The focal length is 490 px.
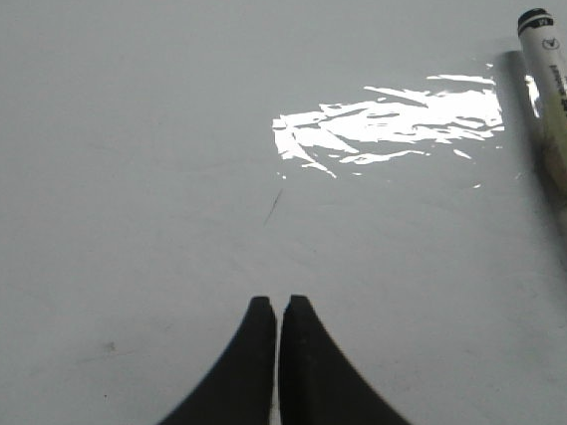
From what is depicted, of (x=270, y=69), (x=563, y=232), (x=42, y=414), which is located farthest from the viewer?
(x=270, y=69)

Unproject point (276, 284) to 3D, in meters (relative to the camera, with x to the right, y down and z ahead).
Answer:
(-0.003, 0.029, 0.199)

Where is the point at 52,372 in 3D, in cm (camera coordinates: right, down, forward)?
(-8.7, 6.0, 18.8)

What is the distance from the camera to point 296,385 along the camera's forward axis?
82 millimetres

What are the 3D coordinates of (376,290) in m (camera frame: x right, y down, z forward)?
(0.037, 0.031, 0.198)

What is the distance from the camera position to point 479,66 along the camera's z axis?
0.768 ft

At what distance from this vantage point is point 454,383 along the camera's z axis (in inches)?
7.38

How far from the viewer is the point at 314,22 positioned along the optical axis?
241 mm

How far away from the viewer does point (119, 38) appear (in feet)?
0.773

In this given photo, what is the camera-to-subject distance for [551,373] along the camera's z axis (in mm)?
188

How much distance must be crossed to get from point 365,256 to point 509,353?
64 mm

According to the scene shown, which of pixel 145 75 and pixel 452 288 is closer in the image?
pixel 452 288

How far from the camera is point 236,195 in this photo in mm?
211

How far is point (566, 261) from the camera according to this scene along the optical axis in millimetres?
202

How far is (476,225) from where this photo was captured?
0.207 metres

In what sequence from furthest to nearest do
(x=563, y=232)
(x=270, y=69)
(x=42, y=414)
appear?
1. (x=270, y=69)
2. (x=563, y=232)
3. (x=42, y=414)

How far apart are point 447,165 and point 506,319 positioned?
68 mm

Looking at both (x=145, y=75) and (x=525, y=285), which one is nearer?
(x=525, y=285)

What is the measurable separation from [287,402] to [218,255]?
112 millimetres

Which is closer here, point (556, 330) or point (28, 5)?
point (556, 330)

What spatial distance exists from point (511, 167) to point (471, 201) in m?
0.025

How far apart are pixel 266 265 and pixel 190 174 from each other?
0.052 meters

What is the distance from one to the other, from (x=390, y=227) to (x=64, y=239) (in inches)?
5.33
